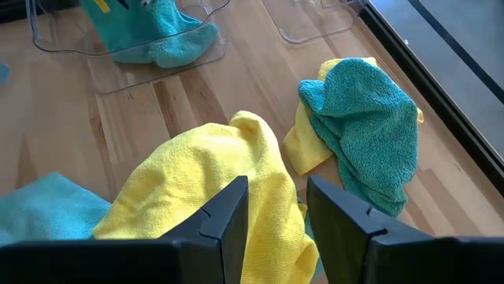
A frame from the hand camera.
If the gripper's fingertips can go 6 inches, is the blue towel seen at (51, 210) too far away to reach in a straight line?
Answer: yes
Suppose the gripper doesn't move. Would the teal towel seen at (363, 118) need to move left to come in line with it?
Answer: yes
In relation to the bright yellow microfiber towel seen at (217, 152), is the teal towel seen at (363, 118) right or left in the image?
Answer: right
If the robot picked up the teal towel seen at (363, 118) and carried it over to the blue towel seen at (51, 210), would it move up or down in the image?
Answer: down
